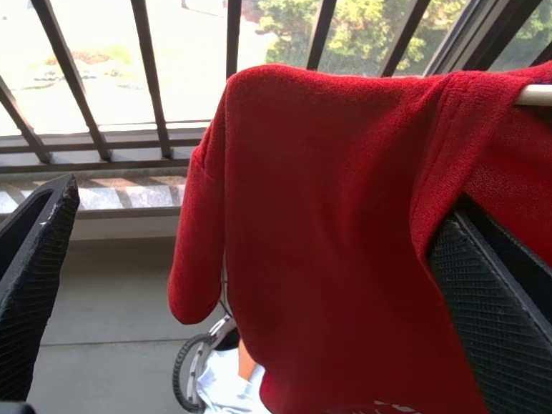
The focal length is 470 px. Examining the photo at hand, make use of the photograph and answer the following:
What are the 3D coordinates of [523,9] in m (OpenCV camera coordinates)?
(0.372, -0.301, 0.774)

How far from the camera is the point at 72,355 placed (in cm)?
111.9

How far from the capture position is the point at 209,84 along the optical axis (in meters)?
0.83

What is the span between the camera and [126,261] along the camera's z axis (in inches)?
47.96

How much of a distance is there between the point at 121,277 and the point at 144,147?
42.5 cm

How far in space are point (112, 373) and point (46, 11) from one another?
2.814 ft

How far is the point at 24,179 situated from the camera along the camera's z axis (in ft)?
3.09

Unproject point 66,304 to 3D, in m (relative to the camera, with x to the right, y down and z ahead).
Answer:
(-0.552, 0.257, 1.162)

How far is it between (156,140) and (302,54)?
0.33 metres

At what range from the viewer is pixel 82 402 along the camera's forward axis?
1.08m

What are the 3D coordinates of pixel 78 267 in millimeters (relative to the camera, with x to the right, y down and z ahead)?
(-534, 165, 1199)

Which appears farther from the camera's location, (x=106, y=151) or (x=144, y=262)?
(x=144, y=262)

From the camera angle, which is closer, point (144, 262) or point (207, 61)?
point (207, 61)

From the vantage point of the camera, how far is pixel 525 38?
0.86m

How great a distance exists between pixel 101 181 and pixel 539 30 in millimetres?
853

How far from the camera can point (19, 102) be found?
0.80 meters

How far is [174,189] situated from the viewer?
1.00 m

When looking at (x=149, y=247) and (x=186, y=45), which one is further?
(x=149, y=247)

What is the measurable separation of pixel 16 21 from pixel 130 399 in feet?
2.87

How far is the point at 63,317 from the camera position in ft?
3.78

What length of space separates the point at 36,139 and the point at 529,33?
35.34 inches
